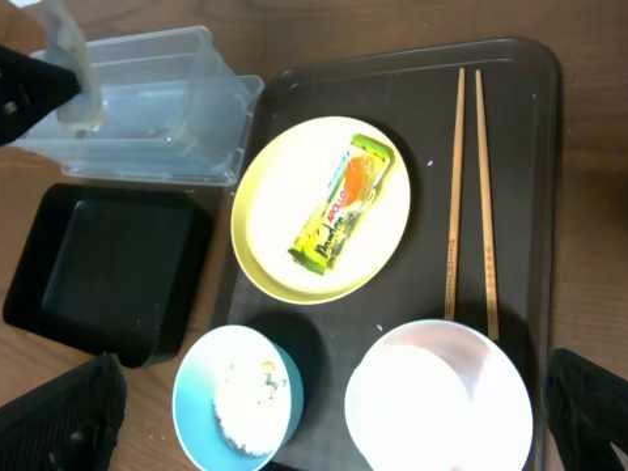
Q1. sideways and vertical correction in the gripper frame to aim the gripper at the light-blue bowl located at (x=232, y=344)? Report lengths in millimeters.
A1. 87 mm left, 183 mm down

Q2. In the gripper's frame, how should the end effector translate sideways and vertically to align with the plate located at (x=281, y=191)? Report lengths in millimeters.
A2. 48 mm left, 72 mm down

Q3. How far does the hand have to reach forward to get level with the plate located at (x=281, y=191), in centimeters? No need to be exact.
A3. 35 cm

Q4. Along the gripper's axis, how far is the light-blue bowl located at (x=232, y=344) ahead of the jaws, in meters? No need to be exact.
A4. 0.24 m

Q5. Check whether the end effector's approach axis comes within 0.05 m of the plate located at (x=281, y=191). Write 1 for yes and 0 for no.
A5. 0

